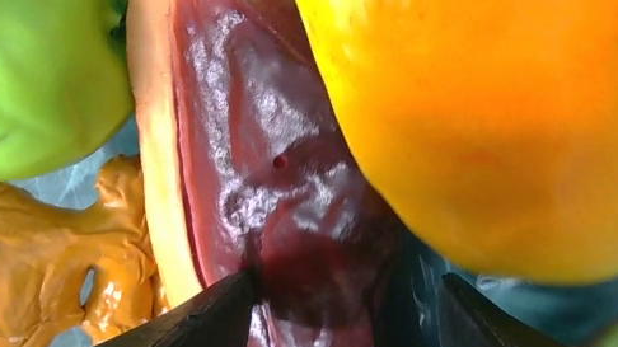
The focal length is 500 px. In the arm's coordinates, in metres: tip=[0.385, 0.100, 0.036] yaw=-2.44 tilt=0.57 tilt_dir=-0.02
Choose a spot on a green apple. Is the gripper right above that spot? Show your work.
Green apple: pixel (37, 93)
Where the gripper would land: (341, 283)
Offset right in the picture ≈ -0.057 m
Offset up in the picture ≈ 0.060 m
Picture right, in the arm's axes = (cos(yaw), sin(yaw)) = (cos(-2.44), sin(-2.44)) = (-0.764, -0.645)
Picture up, in the arm's axes = (-sin(yaw), cos(yaw)) = (0.645, -0.764)
Move = offset right × picture right + offset up × picture up = -0.057 × (-0.764, -0.645) + 0.060 × (0.645, -0.764) = (0.082, -0.009) m
Target = tip + move = (0.385, 0.100) + (0.082, -0.009) = (0.467, 0.091) m
Length of the move = √(0.082² + (-0.009)²) = 0.082 m
Lined up (within 0.02 m)? 0.082 ≥ 0.02, so no
